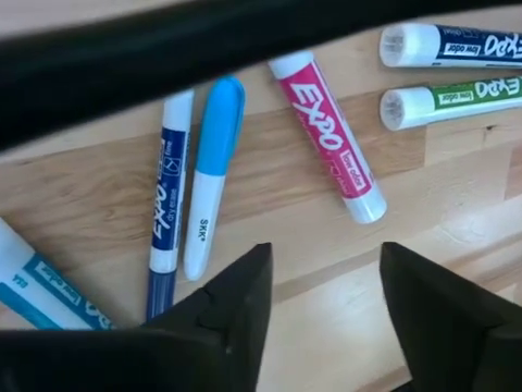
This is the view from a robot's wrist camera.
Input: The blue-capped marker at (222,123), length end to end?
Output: I'd put the blue-capped marker at (222,123) at 86 mm.
